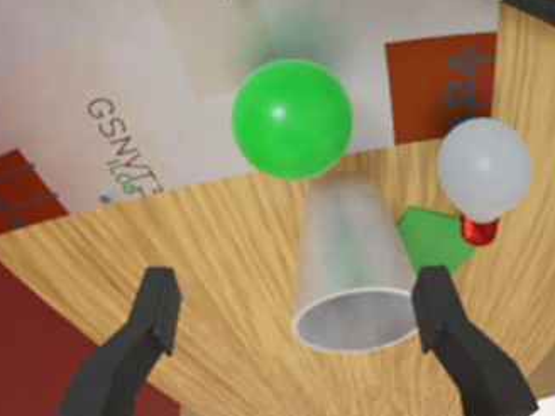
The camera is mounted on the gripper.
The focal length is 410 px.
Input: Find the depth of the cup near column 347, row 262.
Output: Estimated at 7.5 in.
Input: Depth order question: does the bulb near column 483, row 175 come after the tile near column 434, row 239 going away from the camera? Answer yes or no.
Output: no
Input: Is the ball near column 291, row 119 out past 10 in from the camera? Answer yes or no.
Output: no
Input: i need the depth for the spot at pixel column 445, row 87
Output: Its depth is about 8.0 in.
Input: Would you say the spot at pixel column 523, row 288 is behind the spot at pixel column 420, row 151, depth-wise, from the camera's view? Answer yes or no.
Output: yes
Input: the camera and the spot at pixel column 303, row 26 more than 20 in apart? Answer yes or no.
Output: no
